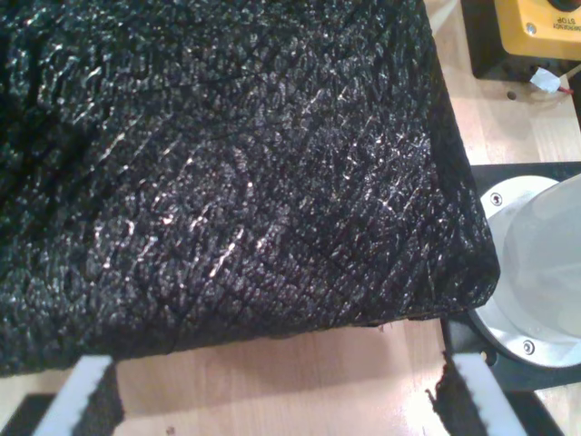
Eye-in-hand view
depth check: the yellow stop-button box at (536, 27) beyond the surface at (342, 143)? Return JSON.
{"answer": true}
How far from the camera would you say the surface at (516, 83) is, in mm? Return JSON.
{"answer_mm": 405}
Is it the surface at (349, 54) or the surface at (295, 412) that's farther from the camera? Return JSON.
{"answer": "surface at (295, 412)"}
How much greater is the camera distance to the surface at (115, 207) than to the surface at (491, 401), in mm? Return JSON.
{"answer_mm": 106}
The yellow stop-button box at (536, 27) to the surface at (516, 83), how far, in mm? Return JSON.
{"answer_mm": 62}
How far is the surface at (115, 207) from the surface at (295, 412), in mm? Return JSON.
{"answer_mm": 161}
